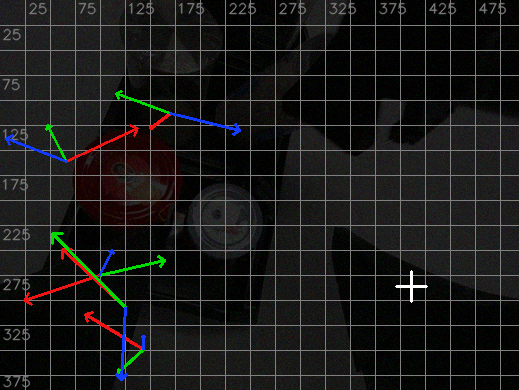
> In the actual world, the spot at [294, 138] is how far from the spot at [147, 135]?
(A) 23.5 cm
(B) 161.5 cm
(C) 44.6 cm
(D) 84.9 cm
(A)
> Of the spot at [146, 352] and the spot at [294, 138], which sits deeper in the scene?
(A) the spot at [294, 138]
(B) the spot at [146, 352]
(A)
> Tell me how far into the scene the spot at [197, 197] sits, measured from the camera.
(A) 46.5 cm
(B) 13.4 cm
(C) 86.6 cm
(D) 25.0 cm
(D)
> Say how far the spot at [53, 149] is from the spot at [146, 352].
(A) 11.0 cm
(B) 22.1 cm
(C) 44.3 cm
(B)
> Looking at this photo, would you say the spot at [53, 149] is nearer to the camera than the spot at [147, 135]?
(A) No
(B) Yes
(A)
